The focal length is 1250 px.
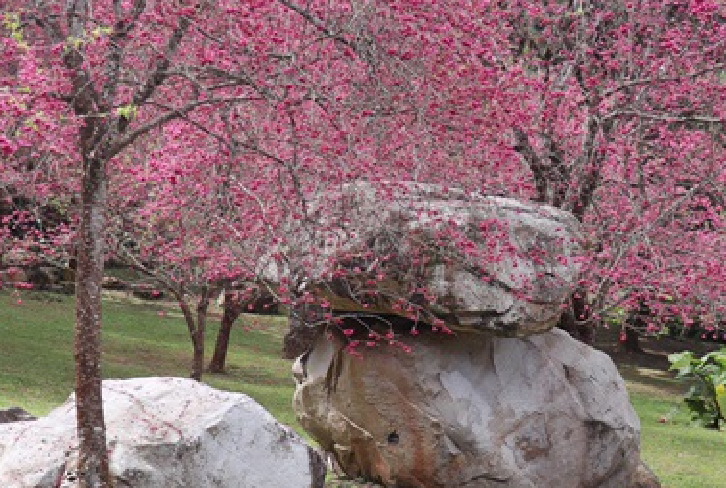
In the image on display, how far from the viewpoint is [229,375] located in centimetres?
1896

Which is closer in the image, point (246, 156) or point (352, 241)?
point (352, 241)

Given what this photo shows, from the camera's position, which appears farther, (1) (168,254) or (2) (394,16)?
(1) (168,254)

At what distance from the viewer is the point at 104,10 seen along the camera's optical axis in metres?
8.57

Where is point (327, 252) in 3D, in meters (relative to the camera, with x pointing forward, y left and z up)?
(10.31, 0.28, -0.07)

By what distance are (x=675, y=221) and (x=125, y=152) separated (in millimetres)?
6839

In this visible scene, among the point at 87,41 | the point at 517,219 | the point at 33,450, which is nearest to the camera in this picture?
the point at 87,41

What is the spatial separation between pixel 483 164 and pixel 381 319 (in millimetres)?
2002

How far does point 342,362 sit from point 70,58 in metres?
4.19

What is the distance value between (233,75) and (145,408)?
2.70 m

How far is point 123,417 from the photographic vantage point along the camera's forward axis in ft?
29.6

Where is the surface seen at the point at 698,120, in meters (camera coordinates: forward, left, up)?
(11.71, -3.20, 1.19)

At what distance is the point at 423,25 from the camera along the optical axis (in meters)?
8.69

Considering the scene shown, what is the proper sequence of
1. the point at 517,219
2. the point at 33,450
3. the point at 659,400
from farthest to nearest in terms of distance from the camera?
the point at 659,400 → the point at 517,219 → the point at 33,450

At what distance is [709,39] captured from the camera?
13.1m

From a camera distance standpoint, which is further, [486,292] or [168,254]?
[168,254]

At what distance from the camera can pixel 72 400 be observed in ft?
30.9

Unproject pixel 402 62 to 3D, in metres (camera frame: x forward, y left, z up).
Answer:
(8.02, -0.26, 1.16)

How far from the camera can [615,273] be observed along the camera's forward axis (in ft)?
39.6

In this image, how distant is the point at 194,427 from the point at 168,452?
0.27 meters

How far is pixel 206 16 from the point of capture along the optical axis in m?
8.58

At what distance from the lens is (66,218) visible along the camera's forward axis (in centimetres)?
2074

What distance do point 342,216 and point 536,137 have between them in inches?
124
